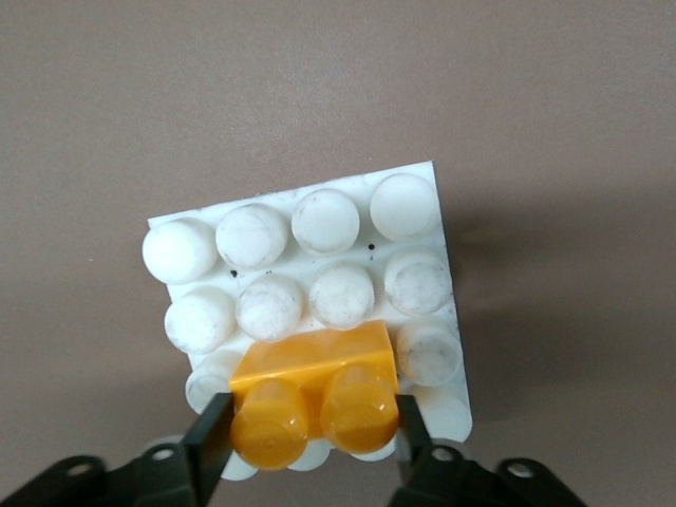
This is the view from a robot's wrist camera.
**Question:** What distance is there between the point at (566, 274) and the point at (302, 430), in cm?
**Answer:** About 13.3 centimeters.

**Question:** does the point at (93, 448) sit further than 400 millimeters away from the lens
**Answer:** no

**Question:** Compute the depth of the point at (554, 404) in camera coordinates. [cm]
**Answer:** It's roughly 19.7 centimeters from the lens.

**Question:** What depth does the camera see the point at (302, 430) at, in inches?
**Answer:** Around 5.4 inches.

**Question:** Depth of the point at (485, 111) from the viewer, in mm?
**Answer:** About 170 millimeters from the camera.

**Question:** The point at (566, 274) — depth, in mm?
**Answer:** Its depth is about 183 millimeters.

